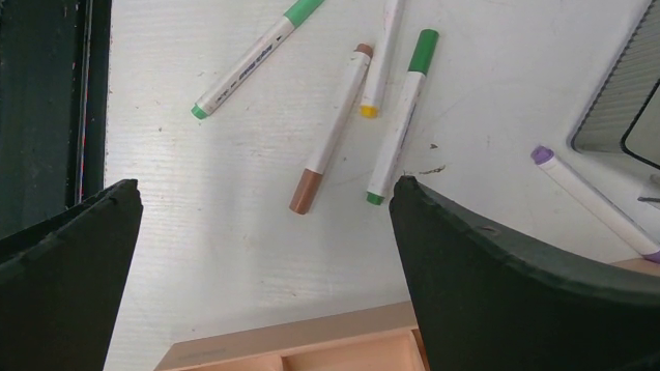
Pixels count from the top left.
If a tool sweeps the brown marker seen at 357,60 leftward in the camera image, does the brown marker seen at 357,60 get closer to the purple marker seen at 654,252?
no

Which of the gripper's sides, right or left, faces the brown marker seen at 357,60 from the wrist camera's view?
right

